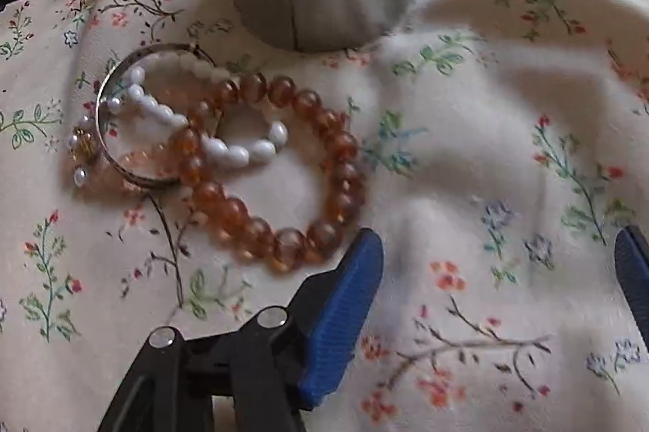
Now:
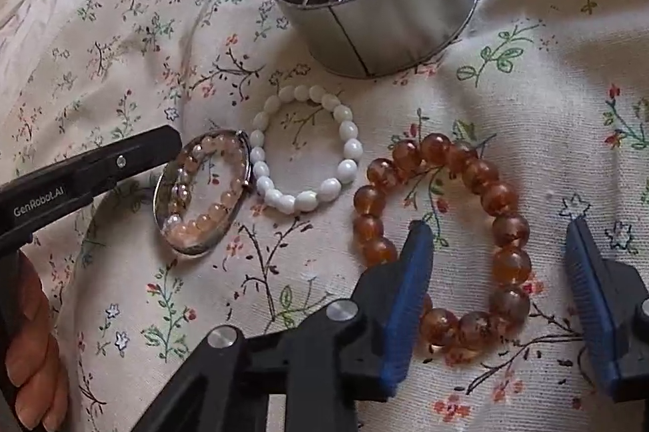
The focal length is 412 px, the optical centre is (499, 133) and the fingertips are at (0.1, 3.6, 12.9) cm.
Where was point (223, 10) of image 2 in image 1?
out of view
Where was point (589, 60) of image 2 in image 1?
[526, 85]
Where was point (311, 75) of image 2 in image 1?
[233, 34]
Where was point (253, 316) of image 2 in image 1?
[157, 299]
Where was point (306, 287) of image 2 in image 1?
[221, 274]
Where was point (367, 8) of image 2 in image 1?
out of view
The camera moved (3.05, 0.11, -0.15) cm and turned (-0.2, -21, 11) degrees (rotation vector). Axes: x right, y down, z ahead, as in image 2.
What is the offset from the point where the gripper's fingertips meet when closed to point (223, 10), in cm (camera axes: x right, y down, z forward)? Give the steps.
In image 1: out of view, so can't triangulate
Depth ≈ 21.9 cm
Right of the camera ≈ -18.3 cm
Down from the camera ≈ -8.2 cm
From the fingertips = (right, down, depth) - fingertips = (-18.3, -8.2, 21.9) - (0.1, 3.6, 12.9) = (-18.4, -11.8, 9.0) cm
Between the fingers? no
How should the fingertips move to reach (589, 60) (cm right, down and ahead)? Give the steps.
In image 1: (526, 85)
Lens distortion: small
Corrected for the turn = (526, 85) rotated by (0.2, 21, -11) degrees = (677, 59)
Disparity in x = 677 - 589 = 88 px
Pixels from centre = 677 - 499 = 178 px
Depth = (focal length * move right - pixels from centre * move ahead) / disparity = (412 * 3.05 - 178 * (-0.15)) / 88 = (1256.6 - (-26.7)) / 88 = 1283.3 / 88 = 14.6 cm
Right of the camera = (x - centre x) * depth / focal length = (589 - 499) * 14.6 / 412 = 3.2 cm
Down from the camera = (y - centre y) * depth / focal length = (60 - 133) * 14.6 / 412 = -2.6 cm
From the fingertips = (right, down, depth) - fingertips = (3.2, -2.6, 14.6) - (0.1, 3.6, 12.9) = (3.1, -6.2, 1.7) cm
Between the fingers? no
